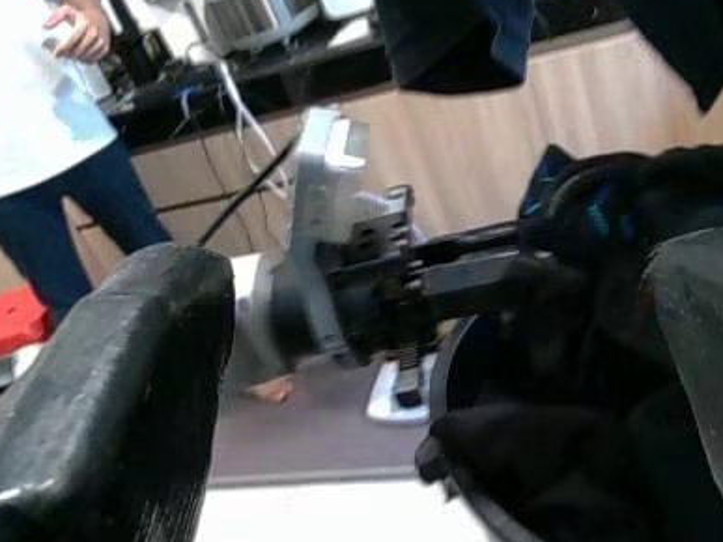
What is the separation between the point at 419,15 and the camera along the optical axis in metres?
0.540

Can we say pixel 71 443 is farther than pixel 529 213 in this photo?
No

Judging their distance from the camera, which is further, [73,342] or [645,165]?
[645,165]

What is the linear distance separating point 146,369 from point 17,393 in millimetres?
11

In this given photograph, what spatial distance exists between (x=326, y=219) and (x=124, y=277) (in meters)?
0.202

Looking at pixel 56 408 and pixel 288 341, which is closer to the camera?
pixel 56 408

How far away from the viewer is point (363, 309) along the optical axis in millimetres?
307

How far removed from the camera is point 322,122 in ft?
0.919

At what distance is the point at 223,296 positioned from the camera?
0.097m

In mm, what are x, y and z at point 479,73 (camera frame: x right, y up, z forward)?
(86, 145, 547)

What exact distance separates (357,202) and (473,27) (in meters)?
0.293

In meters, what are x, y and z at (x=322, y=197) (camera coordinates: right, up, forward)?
(-0.014, 0.027, 0.281)

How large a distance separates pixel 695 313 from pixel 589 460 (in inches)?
10.64

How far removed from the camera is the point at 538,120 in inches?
50.75

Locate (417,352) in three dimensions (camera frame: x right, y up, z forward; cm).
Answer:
(2.4, -3.4, 32.0)

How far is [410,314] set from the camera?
0.307 metres

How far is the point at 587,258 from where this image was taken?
11.74 inches

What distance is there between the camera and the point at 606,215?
0.291 m

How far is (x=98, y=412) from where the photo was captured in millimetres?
63

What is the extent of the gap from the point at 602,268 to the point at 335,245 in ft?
0.355
